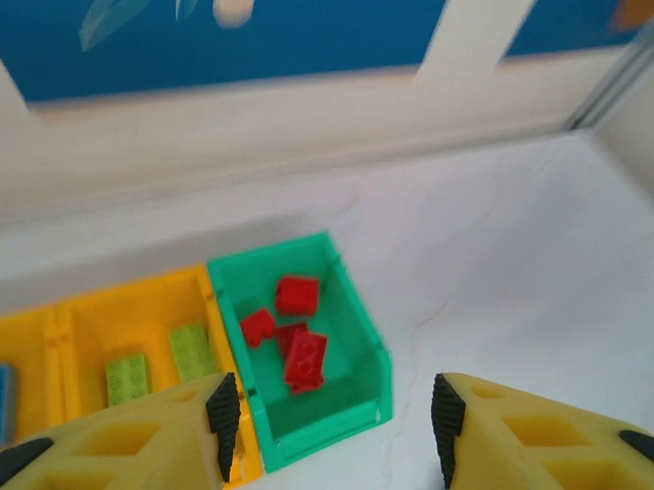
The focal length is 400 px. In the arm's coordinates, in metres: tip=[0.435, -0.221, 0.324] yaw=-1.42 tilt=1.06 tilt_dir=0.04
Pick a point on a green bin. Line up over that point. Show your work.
Green bin: pixel (268, 250)
Where the gripper would land: (272, 483)
Gap right in the picture ~ -0.020 m
Gap up in the picture ~ 0.185 m
Picture right, in the arm's axes = (cos(yaw), sin(yaw)) = (cos(-1.42), sin(-1.42)) = (0.150, -0.989)
Picture up, in the arm's axes = (-sin(yaw), cos(yaw)) = (0.989, 0.150)
Move = gap right * picture right + gap up * picture up = -0.020 * (0.150, -0.989) + 0.185 * (0.989, 0.150) = (0.180, 0.048) m
Goal = tip + move = (0.435, -0.221) + (0.180, 0.048) = (0.615, -0.173) m
Distance to move = sqrt(0.180**2 + 0.048**2) = 0.186 m
Lined up to begin with (within 0.02 m)? 0.186 >= 0.02, so no
